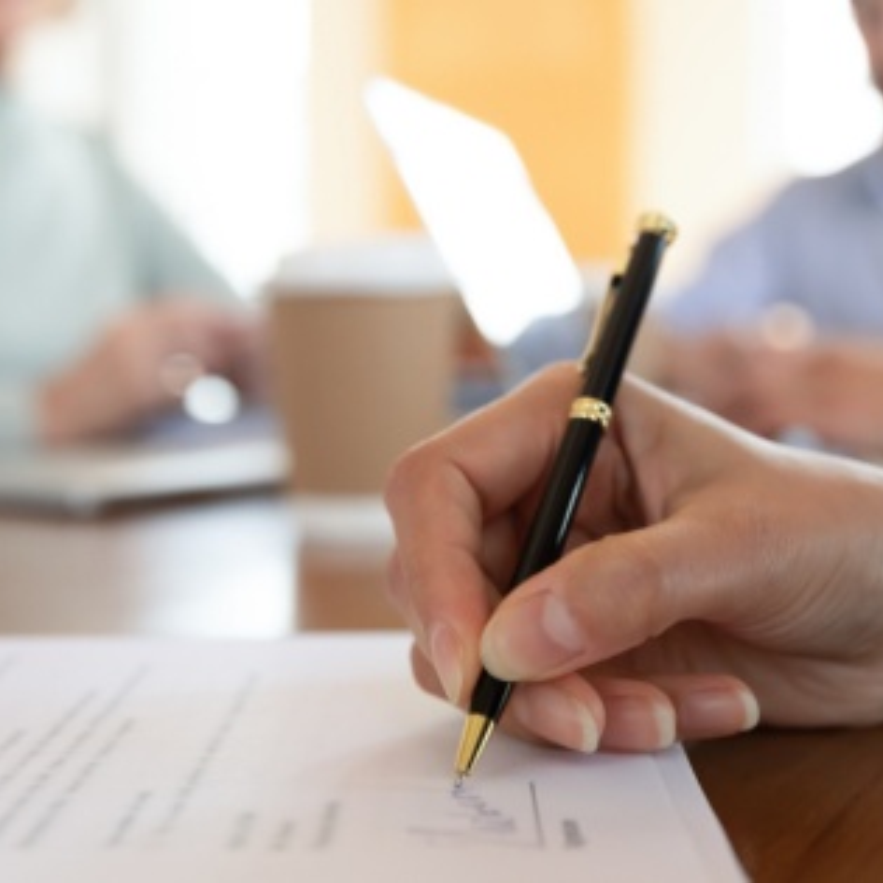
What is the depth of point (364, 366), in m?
0.85
